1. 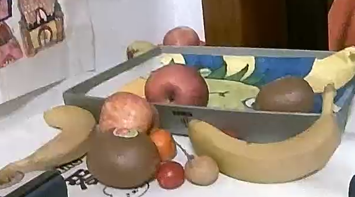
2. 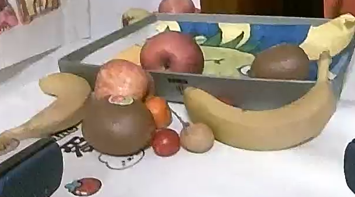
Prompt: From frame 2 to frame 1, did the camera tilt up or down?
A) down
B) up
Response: B

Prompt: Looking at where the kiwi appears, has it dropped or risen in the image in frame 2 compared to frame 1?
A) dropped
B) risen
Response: B

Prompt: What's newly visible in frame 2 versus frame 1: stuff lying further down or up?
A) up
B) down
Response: B

